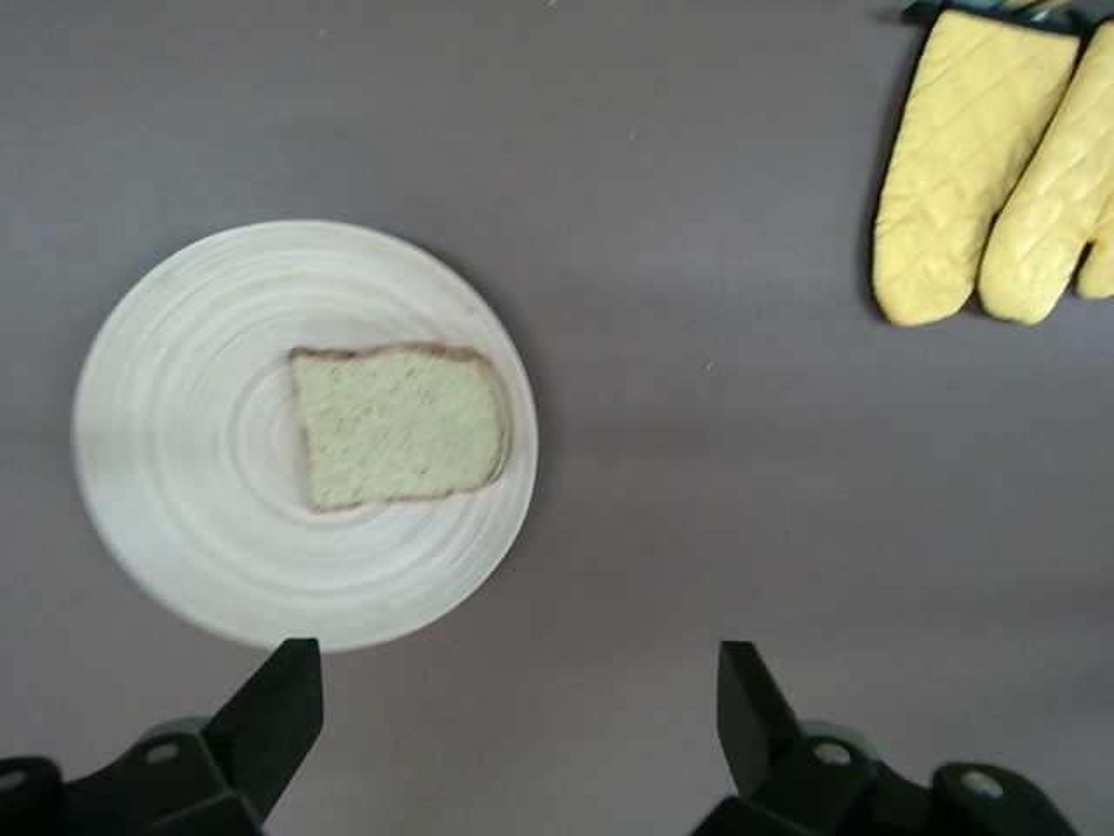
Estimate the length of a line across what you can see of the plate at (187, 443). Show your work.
True size ≈ 32.0 cm
Edge pixels: (73, 436), (536, 436)
Apparent size = 536 − 73 = 463 px
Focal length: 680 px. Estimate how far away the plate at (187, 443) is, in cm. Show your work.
Distance from the camera = focal length × true size / apparent size = 680 × 32.0 / 463 = 47.0 cm
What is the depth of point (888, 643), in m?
0.614
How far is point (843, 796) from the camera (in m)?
0.094
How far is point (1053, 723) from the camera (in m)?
0.674
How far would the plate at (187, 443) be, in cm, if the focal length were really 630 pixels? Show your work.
Distance from the camera = focal length × true size / apparent size = 630 × 32.0 / 463 = 43.5 cm
